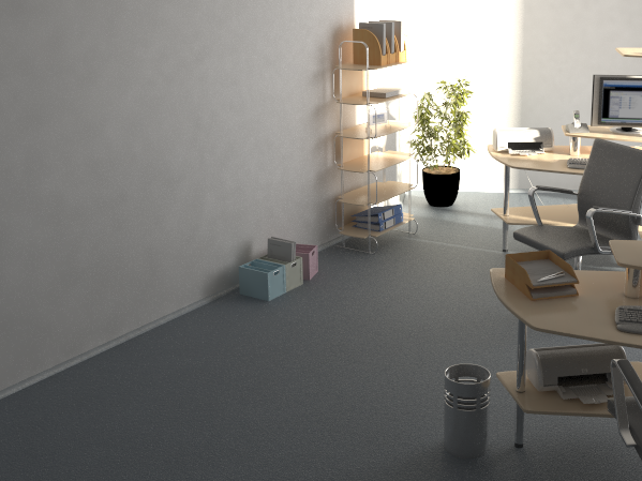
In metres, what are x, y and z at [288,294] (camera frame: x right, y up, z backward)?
(-0.21, -0.35, -6.35)

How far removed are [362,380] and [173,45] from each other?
2.26 meters

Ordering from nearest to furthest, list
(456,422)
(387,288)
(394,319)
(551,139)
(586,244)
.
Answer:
1. (456,422)
2. (586,244)
3. (394,319)
4. (387,288)
5. (551,139)

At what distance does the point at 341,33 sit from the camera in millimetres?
6976

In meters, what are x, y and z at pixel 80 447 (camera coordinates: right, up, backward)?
(-1.12, -0.96, -4.57)

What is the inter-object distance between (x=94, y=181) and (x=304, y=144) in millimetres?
1926

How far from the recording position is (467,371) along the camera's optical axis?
4.44 m

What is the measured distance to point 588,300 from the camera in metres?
4.16

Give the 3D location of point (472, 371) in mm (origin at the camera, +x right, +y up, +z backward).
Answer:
(702, -605, -4431)

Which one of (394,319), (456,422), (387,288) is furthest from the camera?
(387,288)

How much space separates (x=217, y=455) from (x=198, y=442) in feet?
0.51

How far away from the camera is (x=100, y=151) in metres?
5.32

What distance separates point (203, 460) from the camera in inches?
174

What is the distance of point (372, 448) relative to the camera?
4.46 m

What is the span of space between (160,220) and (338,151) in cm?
186

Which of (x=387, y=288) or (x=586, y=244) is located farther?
(x=387, y=288)

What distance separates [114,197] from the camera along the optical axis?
17.9 ft

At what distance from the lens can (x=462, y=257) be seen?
6.94 metres

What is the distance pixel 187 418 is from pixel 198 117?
199 cm

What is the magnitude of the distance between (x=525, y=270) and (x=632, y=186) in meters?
1.65

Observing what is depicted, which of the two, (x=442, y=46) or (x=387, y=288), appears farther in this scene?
(x=442, y=46)

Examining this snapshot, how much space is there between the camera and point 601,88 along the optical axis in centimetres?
667

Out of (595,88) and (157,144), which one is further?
(595,88)
